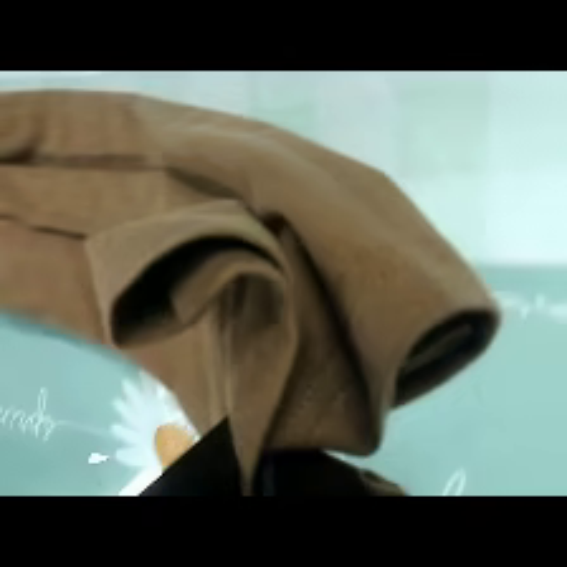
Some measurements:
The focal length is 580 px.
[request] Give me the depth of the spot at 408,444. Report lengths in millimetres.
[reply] 305 millimetres
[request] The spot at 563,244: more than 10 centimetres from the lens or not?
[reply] yes
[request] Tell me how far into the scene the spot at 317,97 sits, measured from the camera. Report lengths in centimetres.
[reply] 28.3 centimetres
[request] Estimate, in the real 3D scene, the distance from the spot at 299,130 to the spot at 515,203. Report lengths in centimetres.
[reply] 10.9 centimetres
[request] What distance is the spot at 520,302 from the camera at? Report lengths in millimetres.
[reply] 259 millimetres
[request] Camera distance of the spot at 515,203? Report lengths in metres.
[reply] 0.250 metres
